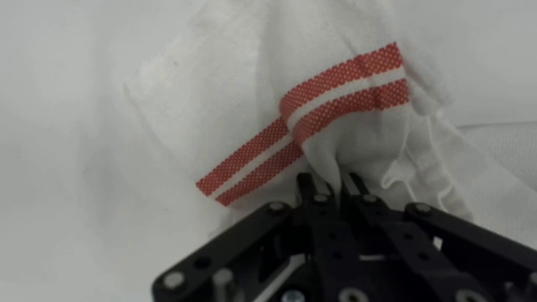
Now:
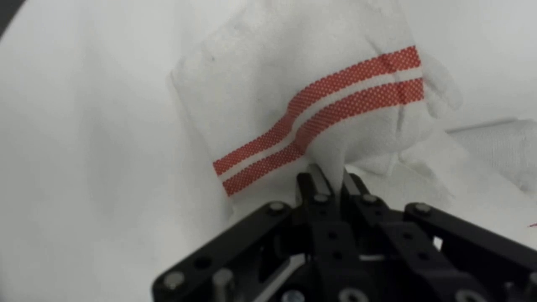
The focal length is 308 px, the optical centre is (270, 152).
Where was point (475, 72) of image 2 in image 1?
out of view
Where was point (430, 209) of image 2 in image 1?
on the gripper
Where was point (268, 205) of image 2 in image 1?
on the gripper
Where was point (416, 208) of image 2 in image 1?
on the gripper
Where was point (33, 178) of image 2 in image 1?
out of view
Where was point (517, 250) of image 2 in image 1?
on the gripper
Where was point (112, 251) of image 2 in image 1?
out of view
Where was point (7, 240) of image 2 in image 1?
out of view
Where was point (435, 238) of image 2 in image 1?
on the gripper
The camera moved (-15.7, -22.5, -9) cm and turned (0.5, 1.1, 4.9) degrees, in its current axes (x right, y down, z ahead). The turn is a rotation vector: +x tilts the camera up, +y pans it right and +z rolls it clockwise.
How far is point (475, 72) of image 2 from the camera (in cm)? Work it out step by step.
In image 1: out of view, so can't triangulate
Depth ≈ 19.6 cm
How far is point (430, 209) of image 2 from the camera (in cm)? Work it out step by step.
In image 1: it moves with the camera, so can't triangulate
Depth ≈ 12.2 cm
